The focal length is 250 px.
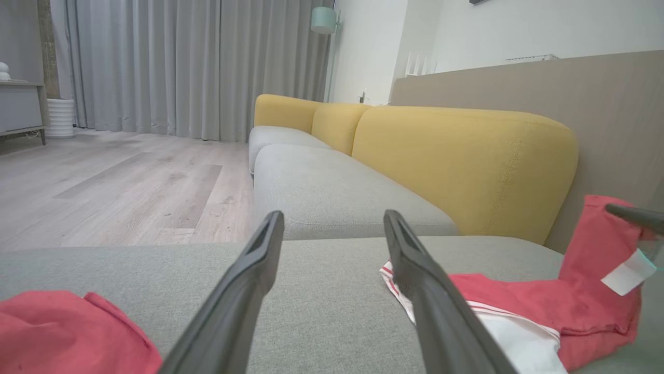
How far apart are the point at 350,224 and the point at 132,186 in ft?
4.917

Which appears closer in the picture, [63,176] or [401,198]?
[401,198]

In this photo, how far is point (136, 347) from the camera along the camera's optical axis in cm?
18.0

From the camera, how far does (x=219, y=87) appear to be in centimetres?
313.8

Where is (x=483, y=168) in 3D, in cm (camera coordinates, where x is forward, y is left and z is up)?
(73.8, -44.4, 8.8)

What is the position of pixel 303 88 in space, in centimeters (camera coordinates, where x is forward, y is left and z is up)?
(342.6, 39.1, 149.8)

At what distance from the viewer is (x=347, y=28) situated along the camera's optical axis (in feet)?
9.051

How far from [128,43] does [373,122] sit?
3153 mm

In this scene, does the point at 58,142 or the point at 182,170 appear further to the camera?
the point at 58,142

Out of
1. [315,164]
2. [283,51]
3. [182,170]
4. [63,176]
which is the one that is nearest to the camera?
[315,164]

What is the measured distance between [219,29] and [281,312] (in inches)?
143.57

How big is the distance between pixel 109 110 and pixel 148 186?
225.1 centimetres

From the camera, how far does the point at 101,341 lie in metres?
0.168

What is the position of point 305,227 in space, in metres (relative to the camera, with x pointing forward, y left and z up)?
(0.589, 0.062, -0.067)

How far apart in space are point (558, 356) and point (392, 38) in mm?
2092

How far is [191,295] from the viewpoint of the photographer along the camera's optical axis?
26.3cm

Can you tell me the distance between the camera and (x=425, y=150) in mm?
985

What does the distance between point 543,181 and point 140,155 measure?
8.853 feet

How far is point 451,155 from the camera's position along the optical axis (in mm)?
858

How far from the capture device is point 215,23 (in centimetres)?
290.0

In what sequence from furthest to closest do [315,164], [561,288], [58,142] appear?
[58,142]
[315,164]
[561,288]

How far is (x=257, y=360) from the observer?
0.203 m
